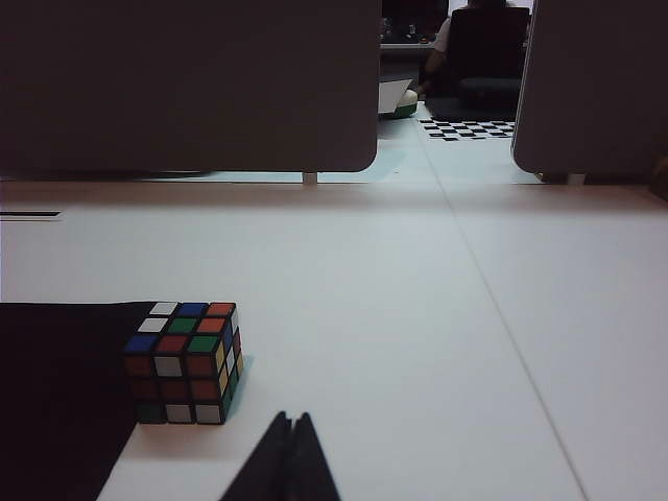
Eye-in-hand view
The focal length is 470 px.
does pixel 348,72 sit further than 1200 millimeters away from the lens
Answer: No
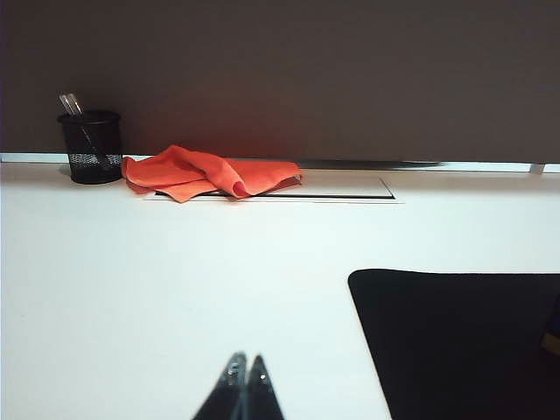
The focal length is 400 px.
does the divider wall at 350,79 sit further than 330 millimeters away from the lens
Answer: Yes
